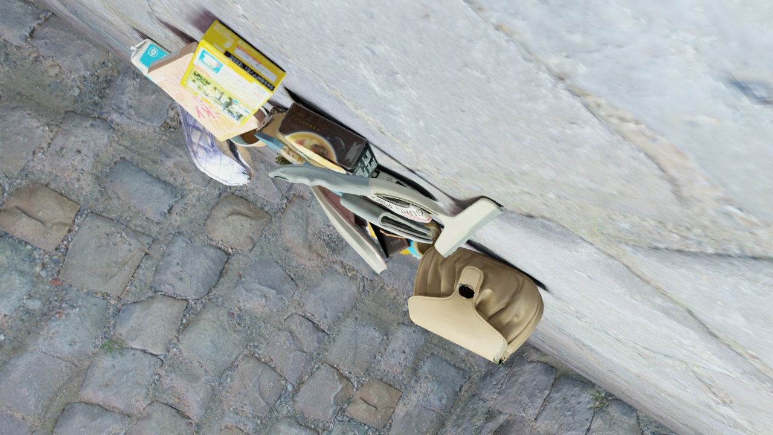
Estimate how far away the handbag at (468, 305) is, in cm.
86.4
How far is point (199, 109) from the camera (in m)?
0.802
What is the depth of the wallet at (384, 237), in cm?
94.2
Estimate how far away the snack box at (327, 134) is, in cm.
70.1
